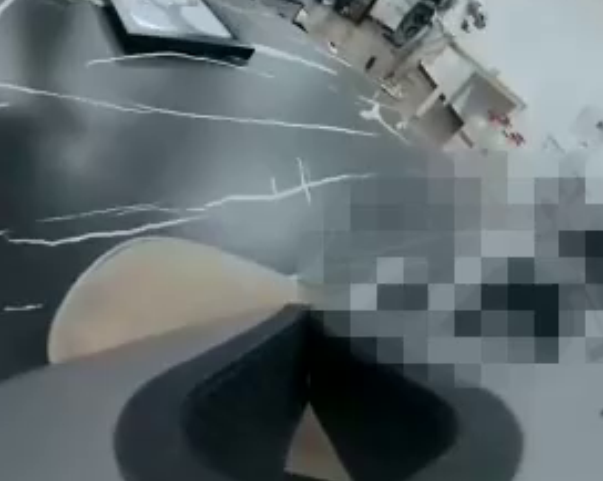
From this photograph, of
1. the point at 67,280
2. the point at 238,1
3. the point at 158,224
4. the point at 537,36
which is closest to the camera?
the point at 67,280

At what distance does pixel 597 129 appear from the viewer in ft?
6.663

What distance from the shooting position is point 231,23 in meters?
0.347

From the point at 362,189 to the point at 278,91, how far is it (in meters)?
0.141

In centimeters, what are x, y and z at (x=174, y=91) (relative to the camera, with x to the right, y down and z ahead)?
(-10.6, -11.7, 24.2)

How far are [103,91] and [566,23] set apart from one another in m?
4.177

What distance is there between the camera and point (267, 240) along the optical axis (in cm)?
22.0

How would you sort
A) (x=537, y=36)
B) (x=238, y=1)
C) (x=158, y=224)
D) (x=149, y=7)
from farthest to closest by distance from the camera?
(x=537, y=36) → (x=238, y=1) → (x=149, y=7) → (x=158, y=224)

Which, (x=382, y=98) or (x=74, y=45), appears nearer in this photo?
(x=74, y=45)

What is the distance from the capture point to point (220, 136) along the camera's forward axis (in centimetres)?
24.7

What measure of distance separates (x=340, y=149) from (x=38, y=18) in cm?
31.0

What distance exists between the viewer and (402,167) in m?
0.395

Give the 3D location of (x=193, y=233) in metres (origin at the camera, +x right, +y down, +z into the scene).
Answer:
(-0.062, -0.002, 0.192)

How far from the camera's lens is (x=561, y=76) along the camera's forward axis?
249.6 cm

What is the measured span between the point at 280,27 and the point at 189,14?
0.198m

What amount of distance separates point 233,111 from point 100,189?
144 millimetres

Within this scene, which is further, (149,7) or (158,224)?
(149,7)

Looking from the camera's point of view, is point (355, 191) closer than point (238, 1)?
Yes

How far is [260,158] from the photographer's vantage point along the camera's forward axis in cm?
26.0

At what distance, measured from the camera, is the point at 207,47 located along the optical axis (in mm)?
292

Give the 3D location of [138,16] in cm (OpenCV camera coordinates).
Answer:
(-15.9, -20.4, 24.8)

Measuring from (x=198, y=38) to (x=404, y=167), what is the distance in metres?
0.284

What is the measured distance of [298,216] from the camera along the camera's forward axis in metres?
0.248
